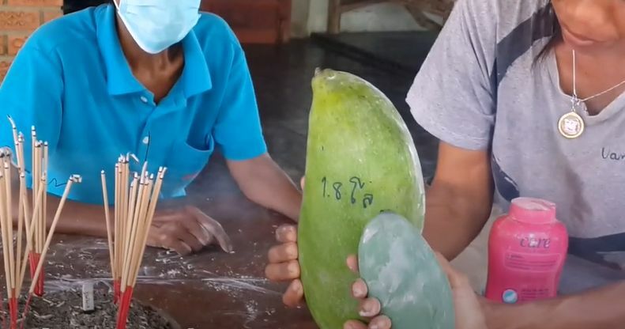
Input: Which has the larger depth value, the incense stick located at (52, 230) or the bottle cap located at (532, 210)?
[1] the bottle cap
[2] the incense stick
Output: [1] the bottle cap
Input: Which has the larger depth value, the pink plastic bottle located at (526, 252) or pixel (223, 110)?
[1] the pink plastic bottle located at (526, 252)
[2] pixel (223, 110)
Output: [2] pixel (223, 110)
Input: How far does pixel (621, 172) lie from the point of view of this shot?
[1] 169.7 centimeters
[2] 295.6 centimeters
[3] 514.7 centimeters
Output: [1] 169.7 centimeters
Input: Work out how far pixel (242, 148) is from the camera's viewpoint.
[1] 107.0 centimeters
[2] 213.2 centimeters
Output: [2] 213.2 centimeters
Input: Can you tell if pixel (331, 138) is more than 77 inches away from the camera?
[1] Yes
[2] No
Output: [2] No
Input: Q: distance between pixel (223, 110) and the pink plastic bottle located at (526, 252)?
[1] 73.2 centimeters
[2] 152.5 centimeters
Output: [1] 73.2 centimeters
